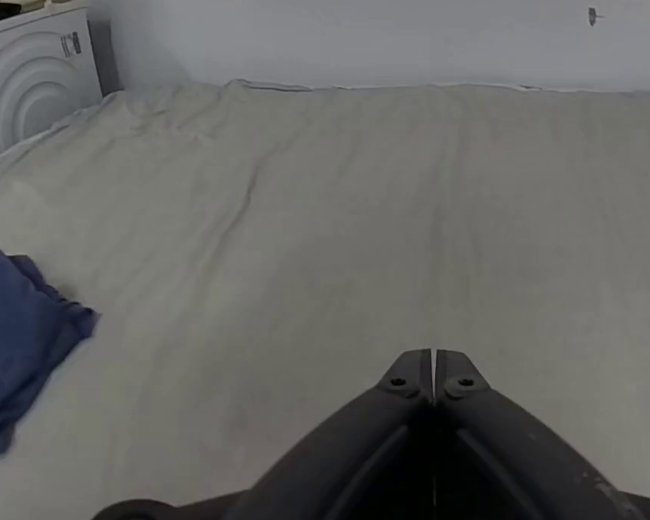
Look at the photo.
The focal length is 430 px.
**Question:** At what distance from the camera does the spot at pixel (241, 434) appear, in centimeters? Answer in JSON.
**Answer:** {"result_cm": 29.9}

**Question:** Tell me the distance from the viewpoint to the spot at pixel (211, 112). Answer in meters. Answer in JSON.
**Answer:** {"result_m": 0.931}

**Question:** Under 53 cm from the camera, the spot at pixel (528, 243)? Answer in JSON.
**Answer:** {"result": true}

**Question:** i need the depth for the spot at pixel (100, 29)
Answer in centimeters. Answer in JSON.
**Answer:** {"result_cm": 140.2}

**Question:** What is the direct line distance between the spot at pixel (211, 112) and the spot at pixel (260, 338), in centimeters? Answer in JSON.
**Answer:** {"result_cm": 71.4}

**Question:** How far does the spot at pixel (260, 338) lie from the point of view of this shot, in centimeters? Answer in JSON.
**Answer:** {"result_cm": 36.8}

